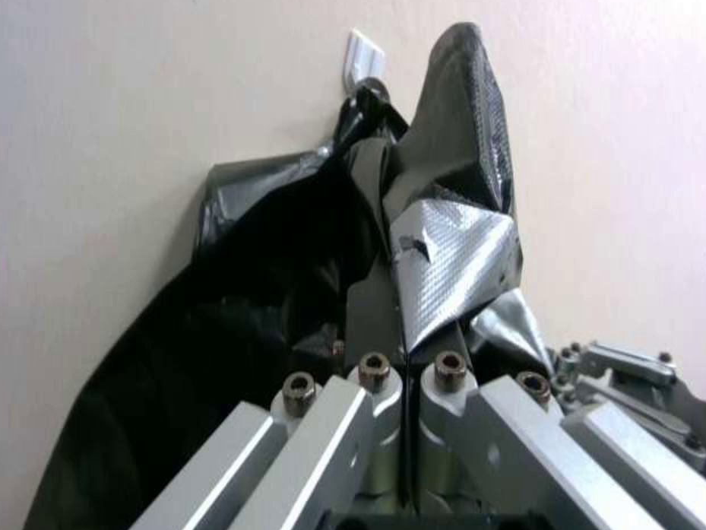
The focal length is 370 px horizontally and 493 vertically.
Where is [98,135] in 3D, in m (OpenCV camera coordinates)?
(-0.207, -0.079, 0.302)

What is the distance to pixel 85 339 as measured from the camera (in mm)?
304

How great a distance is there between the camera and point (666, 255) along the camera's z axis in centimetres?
79.6

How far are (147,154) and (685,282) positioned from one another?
1080 mm

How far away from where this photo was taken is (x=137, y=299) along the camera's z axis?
0.321 metres

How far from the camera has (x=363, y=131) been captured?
1.237ft

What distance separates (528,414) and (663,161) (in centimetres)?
91.5

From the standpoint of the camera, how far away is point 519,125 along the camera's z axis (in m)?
0.555

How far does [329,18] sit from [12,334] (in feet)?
1.150

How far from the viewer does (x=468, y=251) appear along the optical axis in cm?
13.1

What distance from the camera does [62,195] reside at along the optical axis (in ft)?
0.959

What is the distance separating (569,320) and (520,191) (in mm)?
233

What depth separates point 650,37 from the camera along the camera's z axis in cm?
68.9

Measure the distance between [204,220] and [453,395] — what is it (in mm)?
254

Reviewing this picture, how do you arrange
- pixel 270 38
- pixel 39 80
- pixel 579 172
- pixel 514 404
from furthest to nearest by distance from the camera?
pixel 579 172
pixel 270 38
pixel 39 80
pixel 514 404

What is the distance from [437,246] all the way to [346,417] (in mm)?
63

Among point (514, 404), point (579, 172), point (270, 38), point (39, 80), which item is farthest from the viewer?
point (579, 172)

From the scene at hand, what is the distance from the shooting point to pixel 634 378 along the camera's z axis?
0.644ft

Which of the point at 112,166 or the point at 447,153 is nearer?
the point at 447,153

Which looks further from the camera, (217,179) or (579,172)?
(579,172)

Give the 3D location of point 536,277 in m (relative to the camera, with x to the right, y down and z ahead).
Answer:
(0.303, 0.015, 0.607)

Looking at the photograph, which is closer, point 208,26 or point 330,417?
point 330,417

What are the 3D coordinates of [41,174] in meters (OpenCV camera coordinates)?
(-0.240, -0.052, 0.285)
